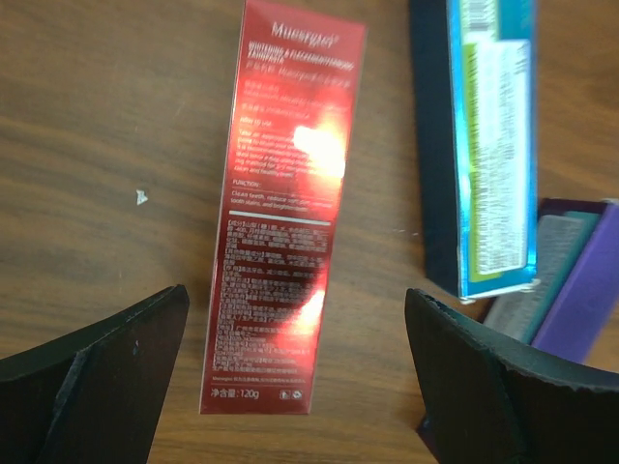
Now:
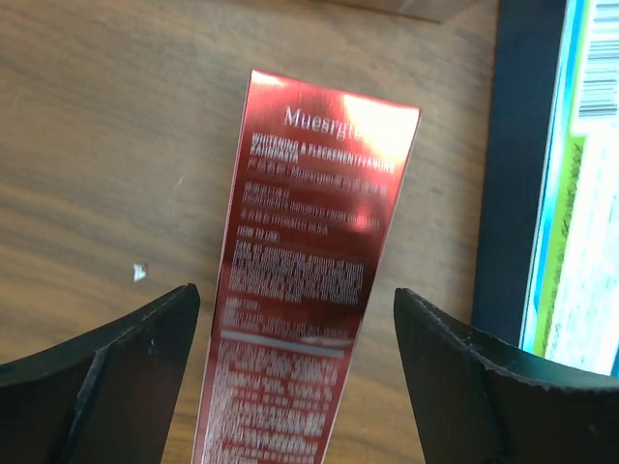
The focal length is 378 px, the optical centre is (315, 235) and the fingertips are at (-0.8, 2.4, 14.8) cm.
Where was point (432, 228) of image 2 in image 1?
[381, 145]
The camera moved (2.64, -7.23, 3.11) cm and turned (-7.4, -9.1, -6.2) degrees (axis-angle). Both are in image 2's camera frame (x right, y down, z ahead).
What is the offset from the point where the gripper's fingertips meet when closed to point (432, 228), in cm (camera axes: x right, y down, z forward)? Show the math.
Same point in image 1: (381, 145)
Lens distortion: small
With the camera's turn undone = (381, 145) rotated by (7.4, 9.1, 6.2) degrees = (462, 98)
Disparity in y = 98 - 228 = -130 px
Pixels from centre = 98 - 235 = -137 px
Depth = (focal length × move down - pixels from centre × move ahead) / disparity = (378 × (-7.23) - (-137) × 3.11) / (-130) = (-2732.94 - (-426.07)) / (-130) = -2306.87 / (-130) = 17.7 cm
Right of the camera = (x - centre x) × depth / focal length = (432 - 315) × 17.7 / 378 = 5.5 cm
Down from the camera = (y - centre y) × depth / focal length = (228 - 235) × 17.7 / 378 = -0.3 cm
From the fingertips = (right, down, depth) - fingertips = (5.5, -0.3, 17.7) - (-0.8, 2.4, 14.8) = (6.3, -2.7, 2.9) cm
Between the fingers? no
